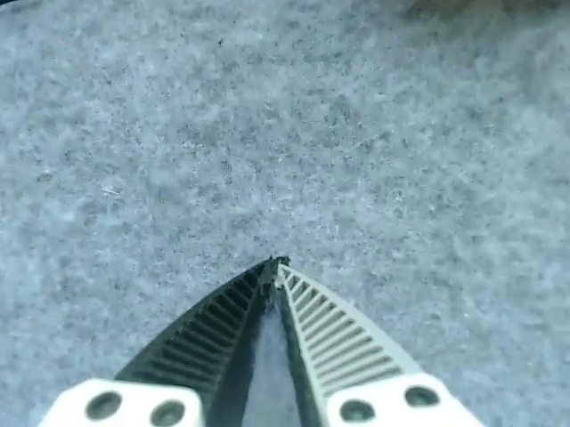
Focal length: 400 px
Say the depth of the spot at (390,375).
around 8.1 cm
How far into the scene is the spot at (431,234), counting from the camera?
around 12.7 cm
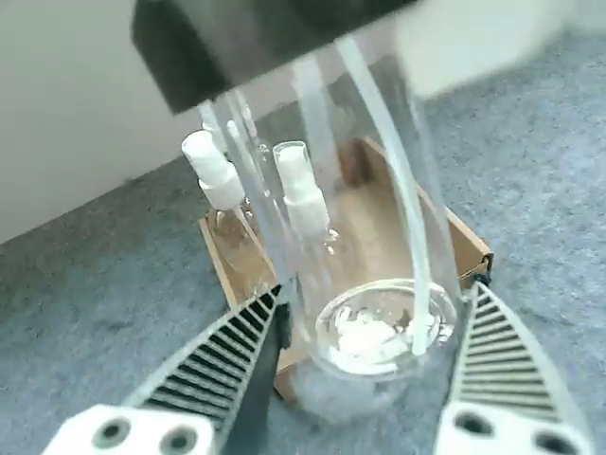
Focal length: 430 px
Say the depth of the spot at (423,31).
around 48.8 cm
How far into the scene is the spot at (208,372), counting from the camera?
around 9.4 cm
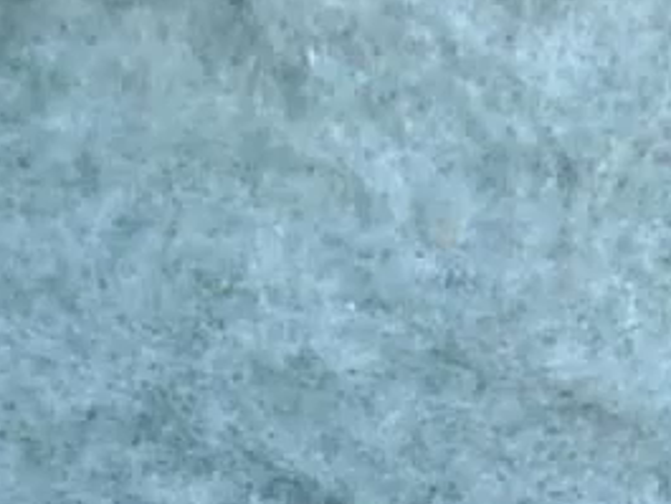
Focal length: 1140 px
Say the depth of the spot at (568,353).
around 13.5 cm
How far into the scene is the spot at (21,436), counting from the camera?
around 13.7 cm
